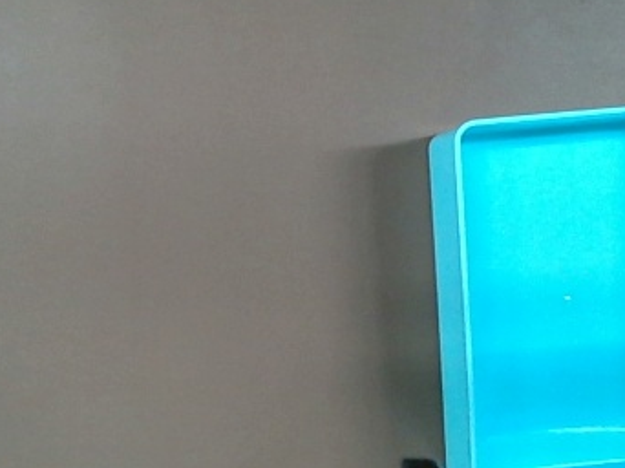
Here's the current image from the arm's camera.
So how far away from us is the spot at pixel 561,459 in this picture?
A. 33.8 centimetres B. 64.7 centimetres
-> B
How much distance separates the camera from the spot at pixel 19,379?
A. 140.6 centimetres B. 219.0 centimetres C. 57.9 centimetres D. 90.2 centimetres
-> C
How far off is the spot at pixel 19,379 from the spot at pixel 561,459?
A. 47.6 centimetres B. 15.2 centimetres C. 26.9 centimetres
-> A
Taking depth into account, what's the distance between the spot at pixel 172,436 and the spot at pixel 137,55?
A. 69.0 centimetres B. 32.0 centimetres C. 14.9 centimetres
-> B
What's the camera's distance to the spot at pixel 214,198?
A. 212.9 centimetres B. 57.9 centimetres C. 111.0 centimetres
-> B
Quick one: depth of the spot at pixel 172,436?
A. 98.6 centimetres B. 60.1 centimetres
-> B
